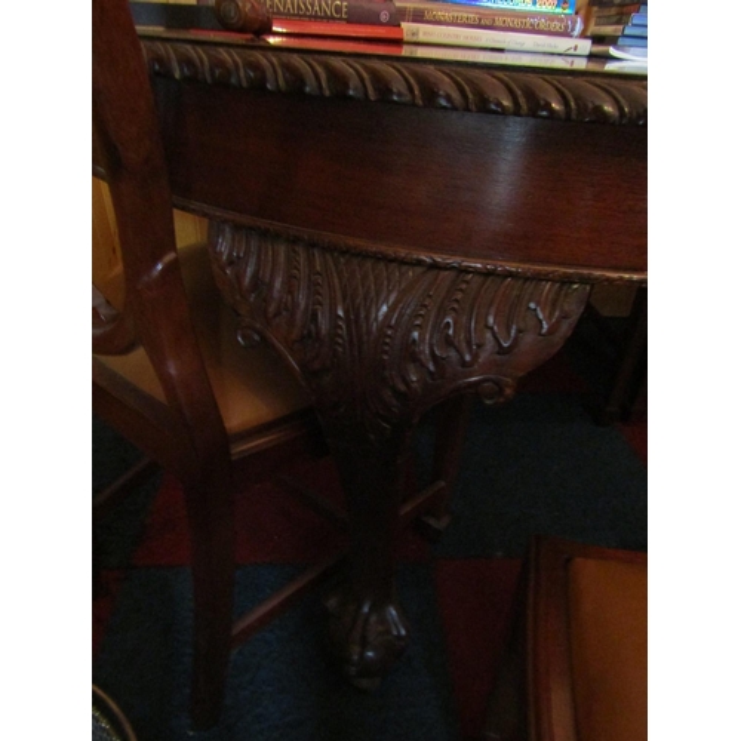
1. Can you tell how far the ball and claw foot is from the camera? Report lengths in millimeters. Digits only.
947
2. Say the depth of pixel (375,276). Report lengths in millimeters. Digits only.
638
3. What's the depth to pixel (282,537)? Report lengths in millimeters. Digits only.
1316
